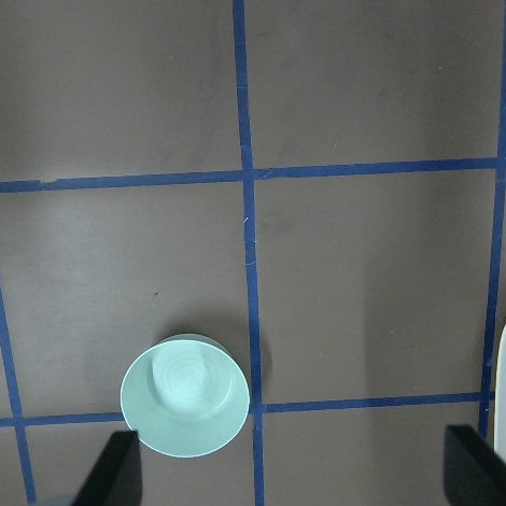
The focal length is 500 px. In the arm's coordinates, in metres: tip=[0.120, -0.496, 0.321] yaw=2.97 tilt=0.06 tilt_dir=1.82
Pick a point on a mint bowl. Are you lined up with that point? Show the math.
Mint bowl: at (185, 395)
Going straight down, the gripper lands at: (257, 264)
Offset right in the picture ≈ -0.075 m
Offset up in the picture ≈ -0.135 m
Picture right, in the arm's axes = (cos(yaw), sin(yaw)) = (cos(2.97), sin(2.97)) = (-0.985, 0.171)
Picture up, in the arm's axes = (-sin(yaw), cos(yaw)) = (-0.171, -0.985)
Move = offset right * picture right + offset up * picture up = -0.075 * (-0.985, 0.171) + (-0.135) * (-0.171, -0.985) = (0.097, 0.120) m
Goal = tip + move = (0.120, -0.496) + (0.097, 0.120) = (0.217, -0.376) m
Length of the move = sqrt(0.097^2 + 0.120^2) = 0.154 m
Lined up (within 0.02 m)? 0.154 >= 0.02, so no
